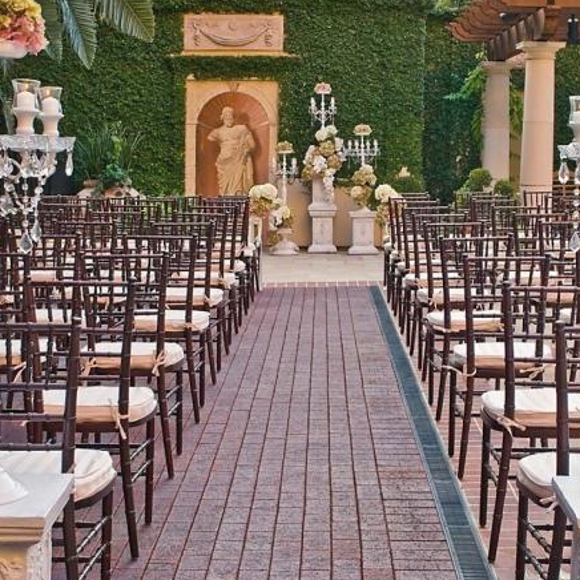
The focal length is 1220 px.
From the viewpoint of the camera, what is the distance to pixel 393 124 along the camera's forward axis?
763 inches

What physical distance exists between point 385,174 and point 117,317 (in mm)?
13226

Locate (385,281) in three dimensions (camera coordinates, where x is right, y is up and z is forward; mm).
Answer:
(1000, 91, 12865)

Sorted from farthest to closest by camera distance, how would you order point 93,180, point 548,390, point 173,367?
point 93,180 → point 173,367 → point 548,390

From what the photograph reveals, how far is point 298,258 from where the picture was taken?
1690 cm

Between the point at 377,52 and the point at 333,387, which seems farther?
the point at 377,52

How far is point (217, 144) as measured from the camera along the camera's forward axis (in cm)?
1960

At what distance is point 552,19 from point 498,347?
31.7 feet

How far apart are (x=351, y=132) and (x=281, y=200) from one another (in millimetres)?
2350

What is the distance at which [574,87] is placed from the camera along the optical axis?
68.0 ft

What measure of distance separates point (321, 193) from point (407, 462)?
40.7 ft

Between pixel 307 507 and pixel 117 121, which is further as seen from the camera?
pixel 117 121

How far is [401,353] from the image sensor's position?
8887mm

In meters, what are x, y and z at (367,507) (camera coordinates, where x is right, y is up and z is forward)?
(0.32, -0.90, 5.06)

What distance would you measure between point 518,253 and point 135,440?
2.54 meters

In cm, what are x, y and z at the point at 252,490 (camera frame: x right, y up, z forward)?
(-16, -86, 531)

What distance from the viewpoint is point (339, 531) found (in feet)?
15.5

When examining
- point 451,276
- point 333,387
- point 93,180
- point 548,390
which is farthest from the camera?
point 93,180

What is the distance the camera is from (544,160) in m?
16.3

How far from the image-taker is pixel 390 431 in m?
6.42

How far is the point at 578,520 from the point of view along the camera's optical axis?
122 inches

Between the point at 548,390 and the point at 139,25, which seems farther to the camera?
the point at 139,25

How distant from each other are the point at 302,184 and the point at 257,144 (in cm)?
131
